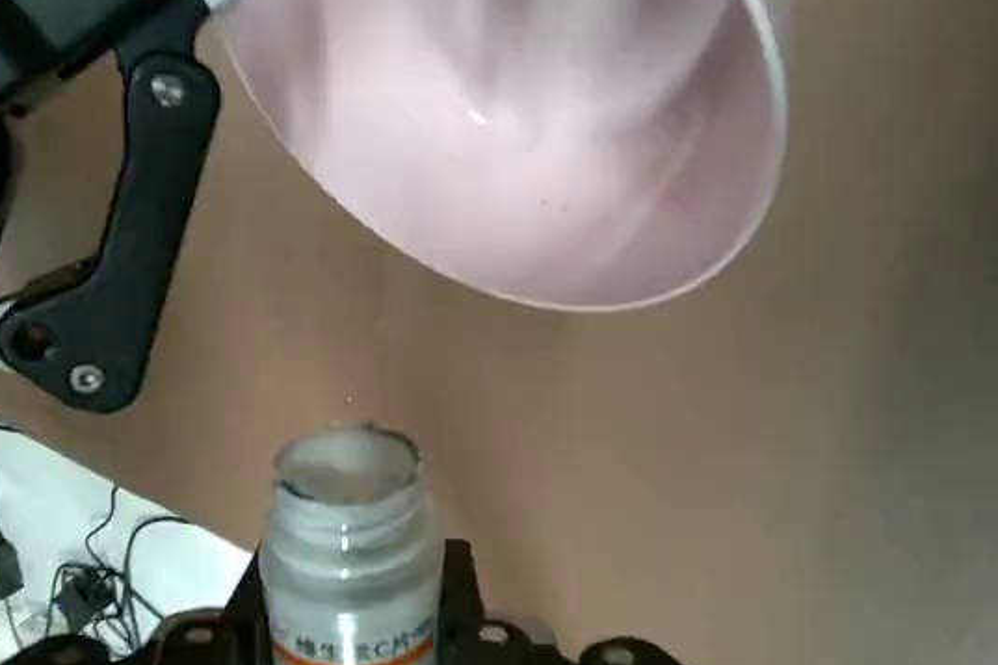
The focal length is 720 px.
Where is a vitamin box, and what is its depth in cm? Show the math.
Position in the image: (352, 582)
Edges: (262, 593), (438, 602)
Size in pixels = √((438 - 262)² + (602 - 593)²) = 176 px
Actual size ≈ 3.1 cm
Depth = focal length × actual size / size in pixels = 720 × 3.1 / 176 = 12.7 cm
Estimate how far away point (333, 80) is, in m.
0.173
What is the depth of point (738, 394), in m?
0.341
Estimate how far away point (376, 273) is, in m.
0.436
